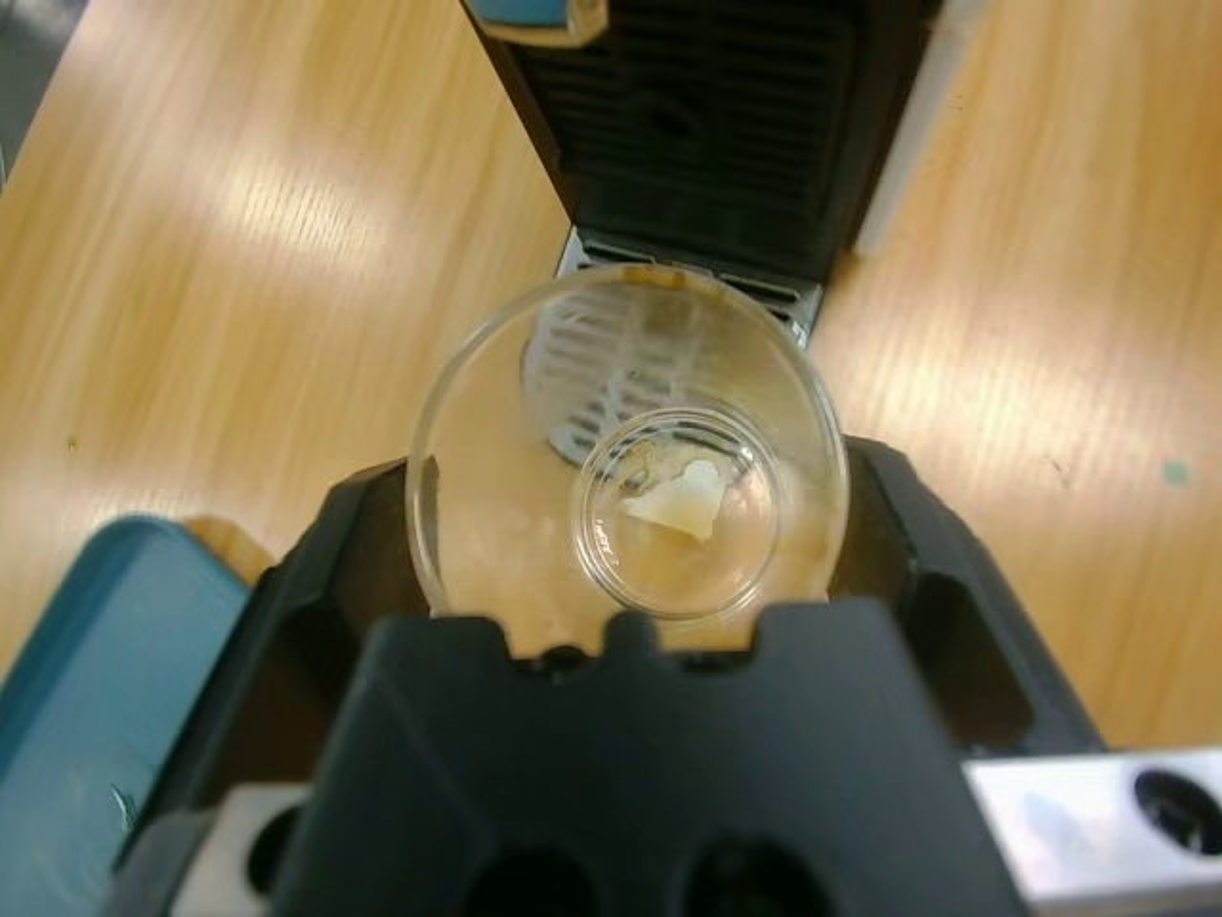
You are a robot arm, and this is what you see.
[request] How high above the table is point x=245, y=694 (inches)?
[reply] approximately 5.4 in
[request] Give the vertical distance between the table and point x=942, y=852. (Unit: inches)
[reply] approximately 5.9 in
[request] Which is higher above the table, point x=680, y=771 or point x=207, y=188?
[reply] point x=680, y=771
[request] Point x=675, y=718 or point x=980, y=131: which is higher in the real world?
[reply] point x=675, y=718
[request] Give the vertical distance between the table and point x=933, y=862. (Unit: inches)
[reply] approximately 5.9 in
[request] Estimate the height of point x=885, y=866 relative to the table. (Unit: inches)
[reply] approximately 5.9 in
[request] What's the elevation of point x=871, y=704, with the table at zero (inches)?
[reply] approximately 5.5 in
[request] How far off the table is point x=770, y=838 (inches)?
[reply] approximately 5.9 in
